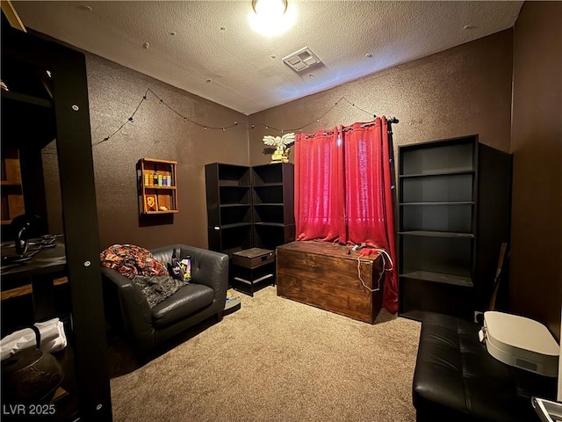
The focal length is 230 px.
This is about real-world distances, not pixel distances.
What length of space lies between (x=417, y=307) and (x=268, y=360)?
5.74 ft

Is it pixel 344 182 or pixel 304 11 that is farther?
pixel 344 182

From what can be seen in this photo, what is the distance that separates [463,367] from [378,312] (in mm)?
1334

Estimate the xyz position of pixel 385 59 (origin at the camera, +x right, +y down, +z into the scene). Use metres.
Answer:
(1.11, -1.62, 2.46)

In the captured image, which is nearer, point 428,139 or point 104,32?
point 104,32

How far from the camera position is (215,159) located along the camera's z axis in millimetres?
3422

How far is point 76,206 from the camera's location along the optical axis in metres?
0.66

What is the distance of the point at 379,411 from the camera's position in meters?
1.40

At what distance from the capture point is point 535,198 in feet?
5.12

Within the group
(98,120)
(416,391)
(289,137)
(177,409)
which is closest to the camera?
(416,391)

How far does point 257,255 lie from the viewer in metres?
3.07

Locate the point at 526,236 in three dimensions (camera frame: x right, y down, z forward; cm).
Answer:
(180, 18, 169)

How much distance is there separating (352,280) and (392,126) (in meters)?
1.81

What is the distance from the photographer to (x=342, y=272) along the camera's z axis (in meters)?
2.44

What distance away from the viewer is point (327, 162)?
2.99 meters

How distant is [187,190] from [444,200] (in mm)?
3041

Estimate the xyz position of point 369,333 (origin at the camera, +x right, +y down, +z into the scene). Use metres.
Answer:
(0.83, 1.16, 2.17)

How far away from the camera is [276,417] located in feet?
4.51

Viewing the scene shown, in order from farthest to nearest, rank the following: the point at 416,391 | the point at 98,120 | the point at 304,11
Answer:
the point at 98,120 > the point at 304,11 > the point at 416,391

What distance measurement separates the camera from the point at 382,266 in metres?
2.52

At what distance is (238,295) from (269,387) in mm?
1549

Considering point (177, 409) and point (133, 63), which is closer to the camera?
point (177, 409)

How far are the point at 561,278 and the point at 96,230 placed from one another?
6.91 feet
